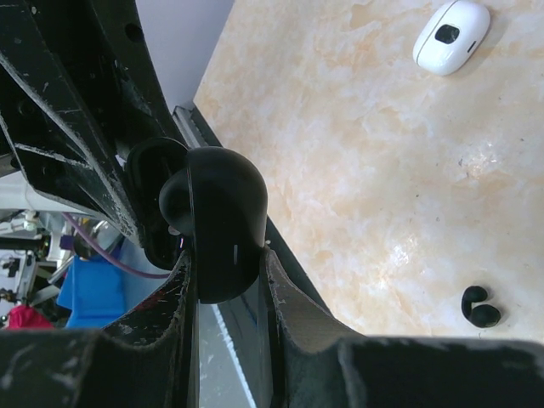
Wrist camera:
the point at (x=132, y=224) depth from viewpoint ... 5.1 in
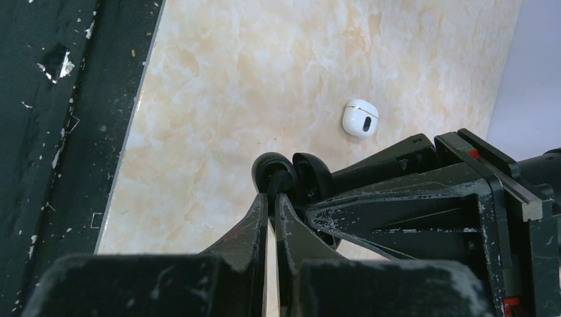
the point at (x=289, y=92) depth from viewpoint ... 12.2 in
